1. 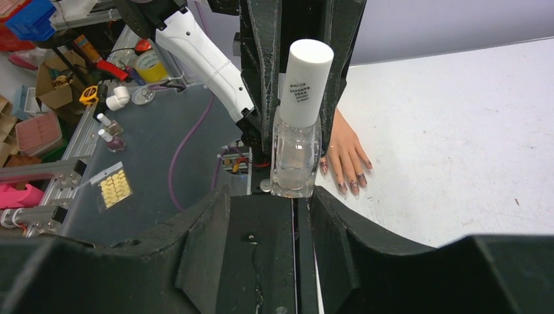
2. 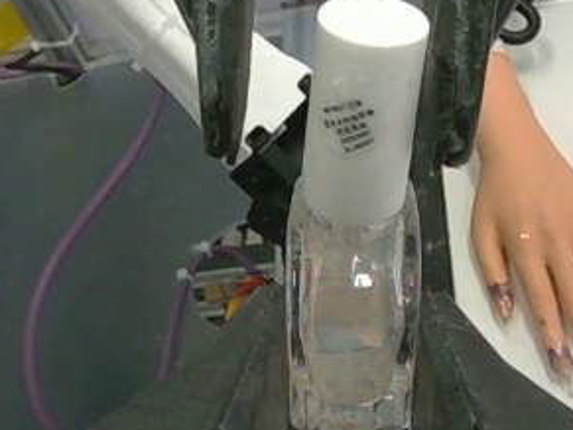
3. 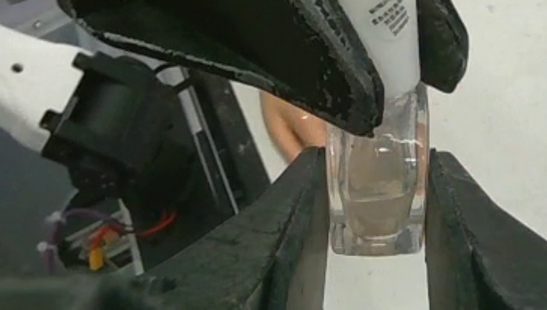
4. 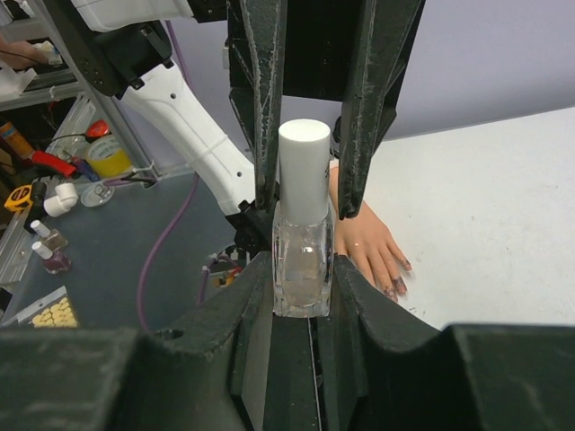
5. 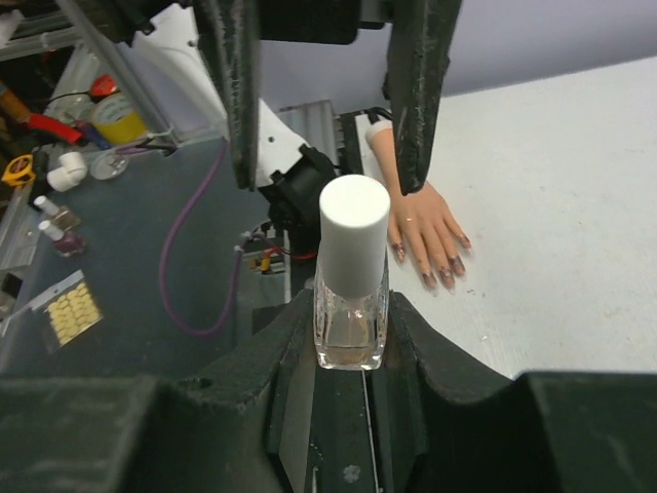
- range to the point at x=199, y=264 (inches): 25.8
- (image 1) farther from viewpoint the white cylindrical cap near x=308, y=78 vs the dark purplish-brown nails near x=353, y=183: dark purplish-brown nails
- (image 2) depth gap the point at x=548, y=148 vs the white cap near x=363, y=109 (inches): 18.2
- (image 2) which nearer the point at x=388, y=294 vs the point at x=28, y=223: point at x=388, y=294
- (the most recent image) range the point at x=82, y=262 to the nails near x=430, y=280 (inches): 20.8
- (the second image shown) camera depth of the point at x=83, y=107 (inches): 31.1
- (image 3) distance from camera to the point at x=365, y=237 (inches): 5.4
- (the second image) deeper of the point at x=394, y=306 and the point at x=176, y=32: point at x=176, y=32
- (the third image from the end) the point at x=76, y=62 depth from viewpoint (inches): 18.4
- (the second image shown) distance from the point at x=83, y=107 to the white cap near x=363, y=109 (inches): 27.8
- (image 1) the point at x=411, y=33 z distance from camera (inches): 27.7
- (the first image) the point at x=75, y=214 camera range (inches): 24.5
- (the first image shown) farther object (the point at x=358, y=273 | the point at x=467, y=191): point at x=467, y=191
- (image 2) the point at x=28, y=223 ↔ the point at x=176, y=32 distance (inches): 11.8
